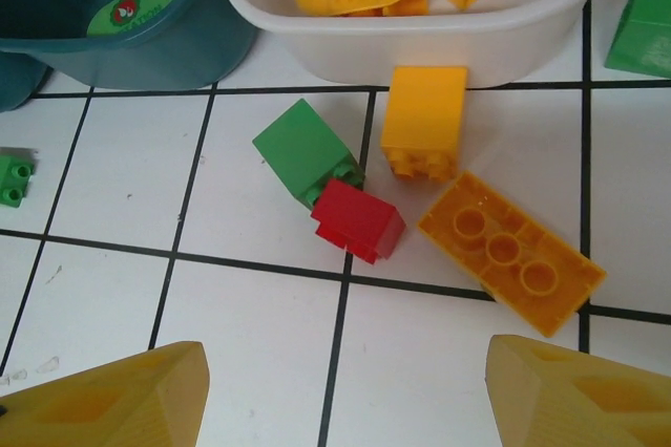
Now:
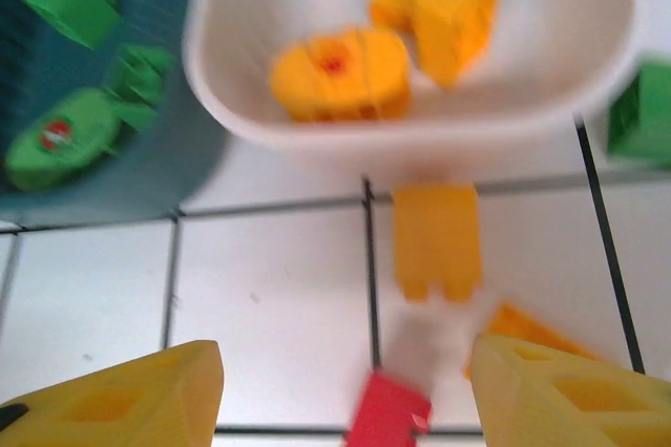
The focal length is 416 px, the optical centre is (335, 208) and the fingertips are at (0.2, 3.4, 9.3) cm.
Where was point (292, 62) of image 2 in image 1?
out of view
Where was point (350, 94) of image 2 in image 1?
out of view
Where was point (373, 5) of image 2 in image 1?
out of view
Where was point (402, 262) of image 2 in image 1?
[389, 131]
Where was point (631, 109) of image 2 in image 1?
[628, 15]
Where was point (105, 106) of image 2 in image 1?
out of view
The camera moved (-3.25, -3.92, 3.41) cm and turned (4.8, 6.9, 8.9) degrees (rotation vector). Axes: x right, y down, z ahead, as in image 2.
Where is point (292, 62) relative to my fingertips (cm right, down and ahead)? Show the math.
Match in image 1: out of view, so can't triangulate
Depth ≈ 18.9 cm
Right of the camera = (x - centre x) * depth / focal length = (292 - 335) * 18.9 / 416 = -2.0 cm
Down from the camera = (y - centre y) * depth / focal length = (62 - 208) * 18.9 / 416 = -6.6 cm
Offset = (right, down, depth) - fingertips = (-2.0, -6.6, 18.9) - (0.2, 3.4, 9.3) = (-2.2, -10.0, 9.6) cm
If I closed now, would that point be between the fingertips? no
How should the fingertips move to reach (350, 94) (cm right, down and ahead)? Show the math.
Match in image 1: out of view, so can't triangulate
Depth ≈ 17.8 cm
Right of the camera = (x - centre x) * depth / focal length = (350 - 335) * 17.8 / 416 = 0.6 cm
Down from the camera = (y - centre y) * depth / focal length = (94 - 208) * 17.8 / 416 = -4.9 cm
Offset = (right, down, depth) - fingertips = (0.6, -4.9, 17.8) - (0.2, 3.4, 9.3) = (0.4, -8.3, 8.5) cm
If I closed now, would that point be between the fingertips? no
